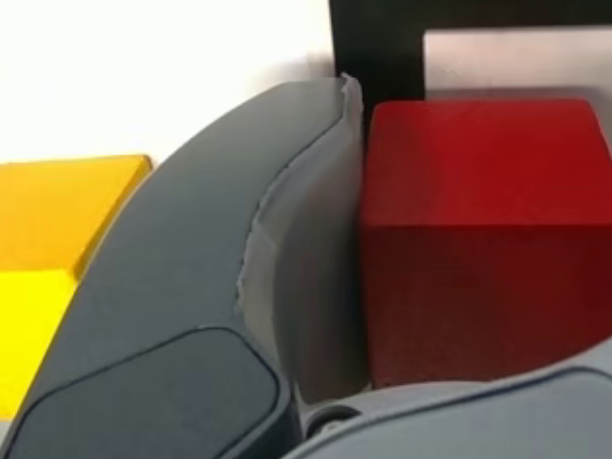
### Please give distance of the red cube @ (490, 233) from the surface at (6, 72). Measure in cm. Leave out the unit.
11.1

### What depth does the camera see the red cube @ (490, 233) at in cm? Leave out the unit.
11.2

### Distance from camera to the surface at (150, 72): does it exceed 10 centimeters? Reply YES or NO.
YES

